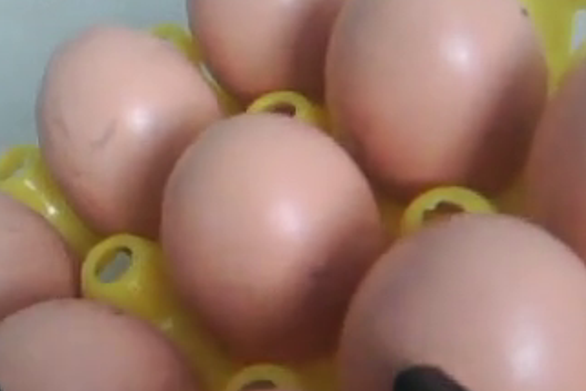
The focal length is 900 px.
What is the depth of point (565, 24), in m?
0.207
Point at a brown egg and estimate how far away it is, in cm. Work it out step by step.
Location: (437, 70)
Endpoints: (327, 74), (546, 74)
Span in the image = 546 - 327 = 219 px
Real span ≈ 3.9 cm
Depth = focal length * real span / span in the image = 900 * 3.9 / 219 = 16.0 cm
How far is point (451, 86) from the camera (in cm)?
15.8
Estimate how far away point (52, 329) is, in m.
0.149
